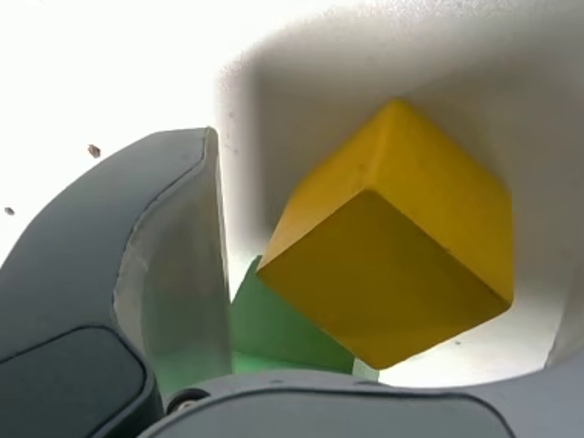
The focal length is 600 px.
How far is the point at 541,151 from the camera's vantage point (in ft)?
0.489

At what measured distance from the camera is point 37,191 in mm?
208

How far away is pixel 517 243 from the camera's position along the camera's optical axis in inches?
6.58

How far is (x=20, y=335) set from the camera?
0.237ft

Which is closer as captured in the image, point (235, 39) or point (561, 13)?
point (561, 13)

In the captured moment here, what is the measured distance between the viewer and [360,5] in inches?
5.42

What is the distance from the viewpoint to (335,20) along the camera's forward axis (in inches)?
5.57

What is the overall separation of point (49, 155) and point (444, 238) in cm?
13.5

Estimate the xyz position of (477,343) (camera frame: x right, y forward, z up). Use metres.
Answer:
(0.056, 0.194, -0.038)

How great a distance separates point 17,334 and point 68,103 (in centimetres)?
12.3

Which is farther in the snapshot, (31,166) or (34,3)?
(31,166)

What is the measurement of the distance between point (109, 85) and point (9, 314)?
0.110 m

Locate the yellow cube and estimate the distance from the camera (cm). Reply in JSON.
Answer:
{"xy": [395, 237], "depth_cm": 12.7}

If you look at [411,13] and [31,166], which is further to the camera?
[31,166]

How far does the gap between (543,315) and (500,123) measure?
63 mm

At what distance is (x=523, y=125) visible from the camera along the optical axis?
0.479 ft

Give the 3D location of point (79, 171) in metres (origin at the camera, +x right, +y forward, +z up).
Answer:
(-0.072, 0.196, 0.016)

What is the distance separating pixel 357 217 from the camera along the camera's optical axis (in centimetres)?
12.7
